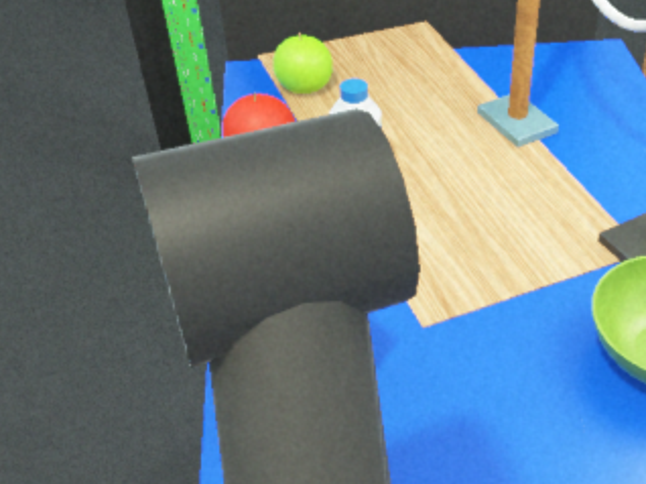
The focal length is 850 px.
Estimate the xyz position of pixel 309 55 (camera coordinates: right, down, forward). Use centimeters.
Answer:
(-1.5, -23.2, 107.3)

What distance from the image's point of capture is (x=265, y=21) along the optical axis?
1308 mm

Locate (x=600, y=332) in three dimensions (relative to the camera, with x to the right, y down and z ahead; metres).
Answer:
(0.240, 0.079, 0.715)

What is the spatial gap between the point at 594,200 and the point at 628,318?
7.37 inches

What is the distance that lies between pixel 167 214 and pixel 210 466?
438 mm

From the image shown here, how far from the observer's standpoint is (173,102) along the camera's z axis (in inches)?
88.34

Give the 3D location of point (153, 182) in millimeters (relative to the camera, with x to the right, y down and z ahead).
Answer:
(-62, -22, 330)

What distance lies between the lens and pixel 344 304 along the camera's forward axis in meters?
0.347

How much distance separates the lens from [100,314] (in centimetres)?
211.4

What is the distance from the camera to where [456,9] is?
1302 mm

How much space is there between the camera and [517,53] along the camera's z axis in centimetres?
96.9

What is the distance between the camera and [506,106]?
1046mm

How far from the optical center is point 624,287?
0.783 m

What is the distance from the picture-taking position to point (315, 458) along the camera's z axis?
33.7 centimetres
